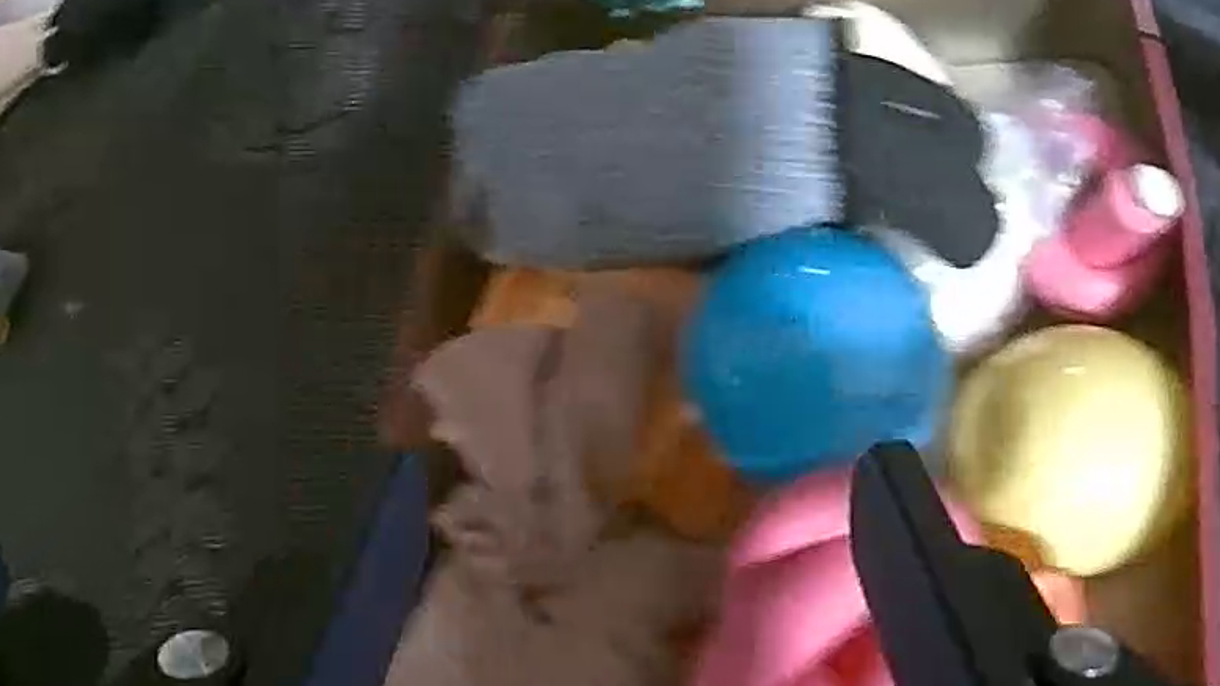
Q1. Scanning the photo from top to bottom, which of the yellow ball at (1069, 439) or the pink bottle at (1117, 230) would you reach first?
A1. the pink bottle

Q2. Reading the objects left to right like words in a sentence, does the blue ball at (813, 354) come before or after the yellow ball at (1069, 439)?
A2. before

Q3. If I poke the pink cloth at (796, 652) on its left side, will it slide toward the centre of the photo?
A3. no

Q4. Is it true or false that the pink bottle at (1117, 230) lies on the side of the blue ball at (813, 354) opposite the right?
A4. false

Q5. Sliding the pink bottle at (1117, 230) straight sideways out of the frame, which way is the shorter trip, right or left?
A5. right

